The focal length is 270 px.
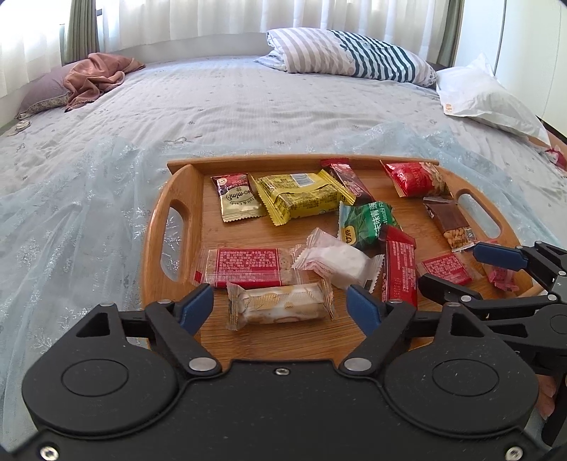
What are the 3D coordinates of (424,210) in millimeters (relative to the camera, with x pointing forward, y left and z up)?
(274, -162, 15)

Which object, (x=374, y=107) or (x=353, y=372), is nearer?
(x=353, y=372)

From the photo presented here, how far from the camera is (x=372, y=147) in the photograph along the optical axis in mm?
384

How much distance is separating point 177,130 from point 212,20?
1209 mm

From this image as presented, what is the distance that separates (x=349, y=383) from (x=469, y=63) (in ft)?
6.082

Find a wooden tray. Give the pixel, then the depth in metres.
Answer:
(156, 227), 0.180 metres

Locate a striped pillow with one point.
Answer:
(354, 53)

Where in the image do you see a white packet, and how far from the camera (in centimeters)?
[336, 261], 18.6 centimeters

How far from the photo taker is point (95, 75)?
0.731 m

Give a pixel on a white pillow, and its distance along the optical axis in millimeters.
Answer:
(485, 95), 680 millimeters

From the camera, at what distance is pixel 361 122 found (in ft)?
1.600

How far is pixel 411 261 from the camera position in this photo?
0.616 ft

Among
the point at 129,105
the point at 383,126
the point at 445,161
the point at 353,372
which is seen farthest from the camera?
the point at 129,105

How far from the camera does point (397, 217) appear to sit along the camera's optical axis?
261 millimetres

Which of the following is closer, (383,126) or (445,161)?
(445,161)

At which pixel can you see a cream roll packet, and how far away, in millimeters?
(279,307), 162 millimeters

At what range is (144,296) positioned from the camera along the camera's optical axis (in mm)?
140

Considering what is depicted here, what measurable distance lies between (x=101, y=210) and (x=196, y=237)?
99mm

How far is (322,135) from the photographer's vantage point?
41.9 cm

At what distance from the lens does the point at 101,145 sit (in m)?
0.269

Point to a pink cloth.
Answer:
[96, 75]

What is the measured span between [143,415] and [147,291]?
0.117 meters

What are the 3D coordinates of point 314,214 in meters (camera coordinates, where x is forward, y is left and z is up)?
(0.244, -0.029, 0.009)
